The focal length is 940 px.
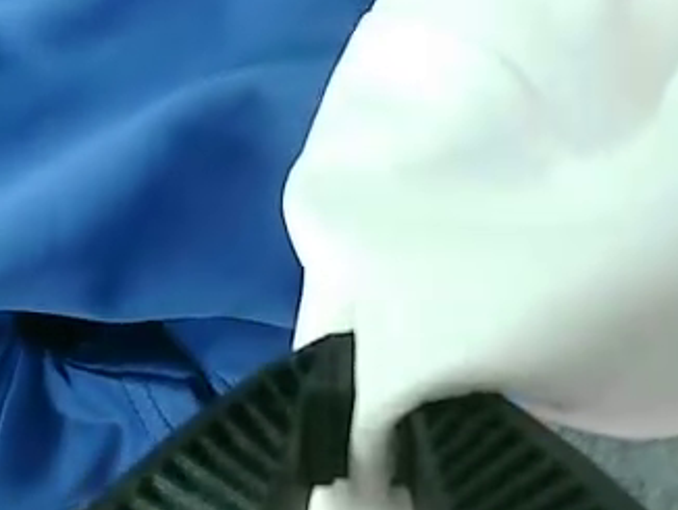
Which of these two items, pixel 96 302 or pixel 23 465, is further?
pixel 23 465

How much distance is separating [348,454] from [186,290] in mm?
91

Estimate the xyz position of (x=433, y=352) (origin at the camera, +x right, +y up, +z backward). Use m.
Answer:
(0.013, -0.013, -0.125)

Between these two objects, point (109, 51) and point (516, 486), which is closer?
point (516, 486)

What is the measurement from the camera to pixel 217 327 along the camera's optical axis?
0.722ft

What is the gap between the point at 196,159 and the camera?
198 millimetres

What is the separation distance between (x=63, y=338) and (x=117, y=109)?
6.0cm

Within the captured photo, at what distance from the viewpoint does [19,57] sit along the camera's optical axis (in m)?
0.207

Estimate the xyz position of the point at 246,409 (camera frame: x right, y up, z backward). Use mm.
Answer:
(-11, -18, -115)

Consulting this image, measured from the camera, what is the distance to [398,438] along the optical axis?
125 millimetres

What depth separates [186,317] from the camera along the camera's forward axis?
212 millimetres

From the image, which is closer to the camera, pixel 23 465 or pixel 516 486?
pixel 516 486

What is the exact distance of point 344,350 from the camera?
130 millimetres

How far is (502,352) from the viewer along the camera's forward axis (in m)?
0.125

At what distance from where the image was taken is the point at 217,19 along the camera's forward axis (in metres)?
0.205

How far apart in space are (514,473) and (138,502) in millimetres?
40

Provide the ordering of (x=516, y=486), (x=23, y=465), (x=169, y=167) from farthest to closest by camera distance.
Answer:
1. (x=23, y=465)
2. (x=169, y=167)
3. (x=516, y=486)

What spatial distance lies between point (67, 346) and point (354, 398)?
4.94 inches

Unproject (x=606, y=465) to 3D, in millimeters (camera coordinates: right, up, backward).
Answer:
(61, -48, -212)

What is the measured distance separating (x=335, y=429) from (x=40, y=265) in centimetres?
9.6

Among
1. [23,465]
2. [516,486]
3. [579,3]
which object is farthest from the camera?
[23,465]

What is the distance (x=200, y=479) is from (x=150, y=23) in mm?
131

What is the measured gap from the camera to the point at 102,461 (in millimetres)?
229
